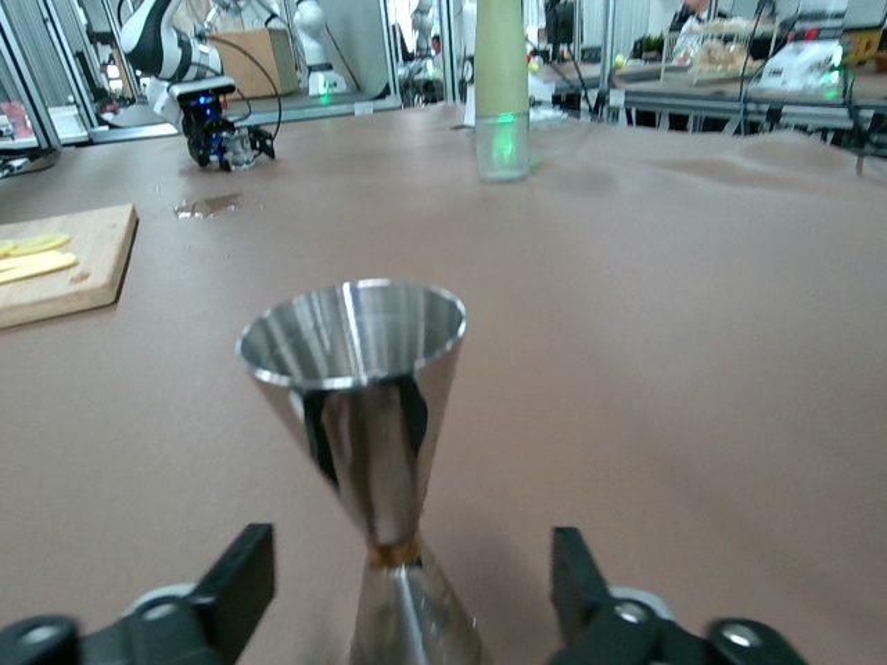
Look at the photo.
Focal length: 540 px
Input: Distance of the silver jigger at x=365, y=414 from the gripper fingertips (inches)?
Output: 3
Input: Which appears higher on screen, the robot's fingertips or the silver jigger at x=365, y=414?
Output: the silver jigger at x=365, y=414
